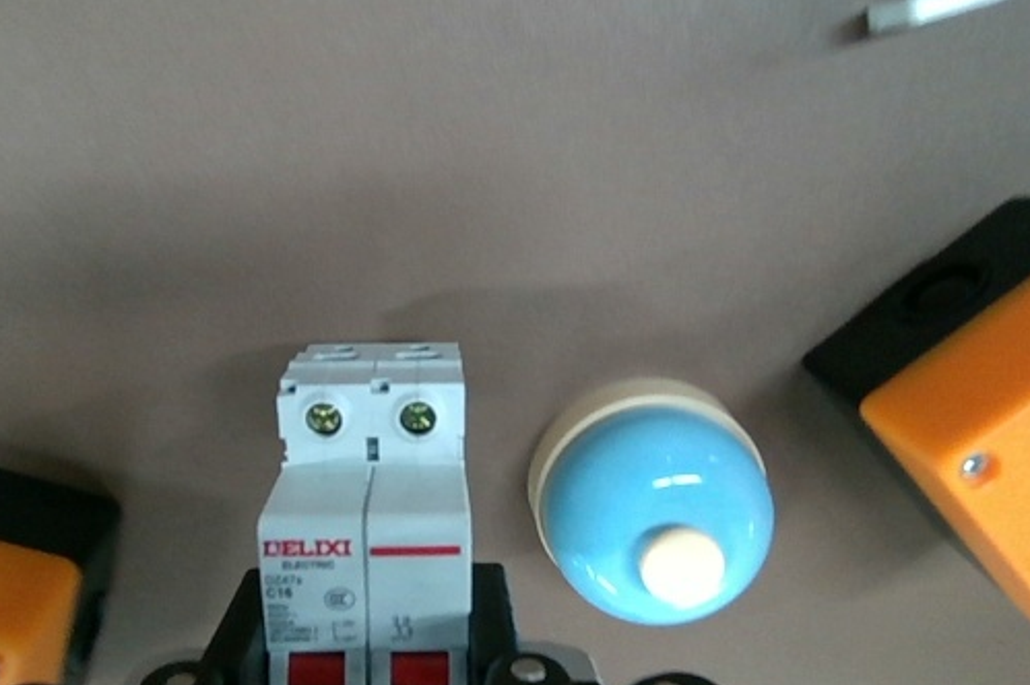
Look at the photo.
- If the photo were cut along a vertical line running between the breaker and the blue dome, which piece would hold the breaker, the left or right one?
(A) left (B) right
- (A)
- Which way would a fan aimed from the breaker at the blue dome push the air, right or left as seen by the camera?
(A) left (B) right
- (B)
